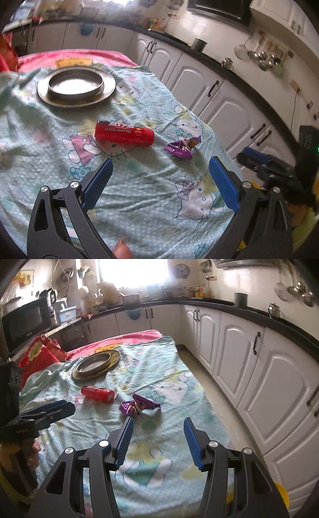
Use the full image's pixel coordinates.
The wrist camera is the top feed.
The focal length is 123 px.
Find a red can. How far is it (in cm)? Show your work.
Position in the image: (124, 134)
Opposite edges: (122, 144), (126, 124)
Span in pixels = √((126 - 122)² + (144 - 124)²) = 20 px
Real span ≈ 3.1 cm
Depth = focal length · real span / span in pixels = 123 · 3.1 / 20 = 19.1 cm
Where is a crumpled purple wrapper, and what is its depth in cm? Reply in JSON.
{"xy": [182, 148], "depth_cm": 21.5}
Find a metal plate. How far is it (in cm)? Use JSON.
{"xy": [111, 89], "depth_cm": 25.3}
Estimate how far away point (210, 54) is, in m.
1.136
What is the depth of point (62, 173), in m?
0.109
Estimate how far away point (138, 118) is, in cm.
24.0
